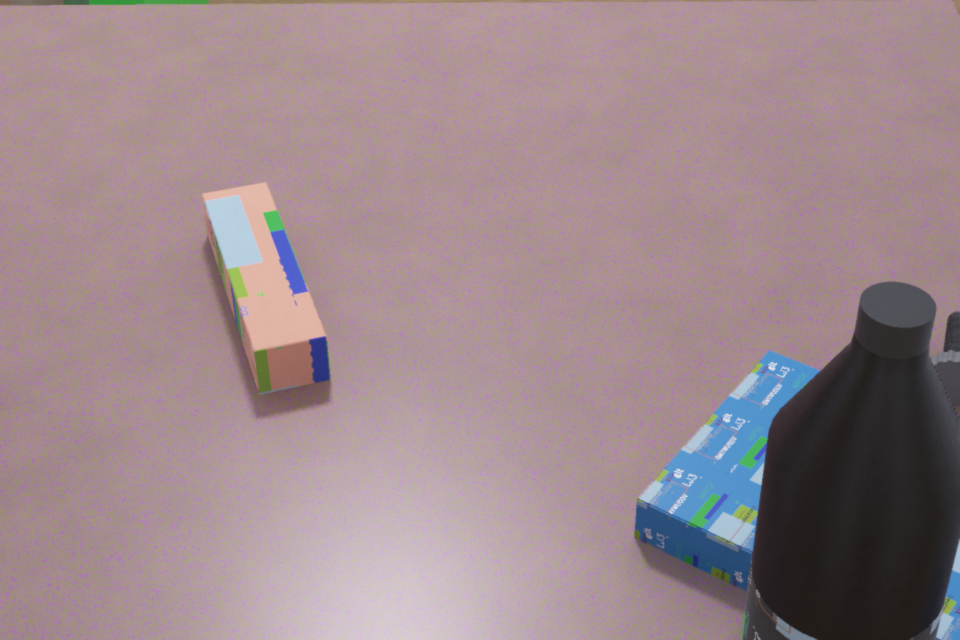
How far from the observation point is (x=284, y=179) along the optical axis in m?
1.291

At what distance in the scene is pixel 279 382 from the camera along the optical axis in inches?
42.72

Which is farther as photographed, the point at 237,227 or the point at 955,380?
the point at 237,227

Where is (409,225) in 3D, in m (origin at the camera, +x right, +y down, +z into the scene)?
(-0.053, -0.072, 1.239)

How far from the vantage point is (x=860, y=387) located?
66.0 cm

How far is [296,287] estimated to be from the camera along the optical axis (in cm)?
111.6

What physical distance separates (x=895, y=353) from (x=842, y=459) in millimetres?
50

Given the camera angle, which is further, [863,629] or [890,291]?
[863,629]

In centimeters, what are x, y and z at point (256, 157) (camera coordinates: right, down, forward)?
(-18.0, -13.1, 131.6)

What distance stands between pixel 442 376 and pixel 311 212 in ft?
0.728

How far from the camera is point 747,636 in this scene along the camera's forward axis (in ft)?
2.512

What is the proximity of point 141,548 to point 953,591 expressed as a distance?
0.471m

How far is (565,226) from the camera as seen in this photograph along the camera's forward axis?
1.235 m

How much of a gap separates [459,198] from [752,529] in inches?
16.84

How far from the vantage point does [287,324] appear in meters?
1.084

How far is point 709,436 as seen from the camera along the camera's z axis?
1002 mm

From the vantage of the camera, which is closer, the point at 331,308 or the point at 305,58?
the point at 331,308
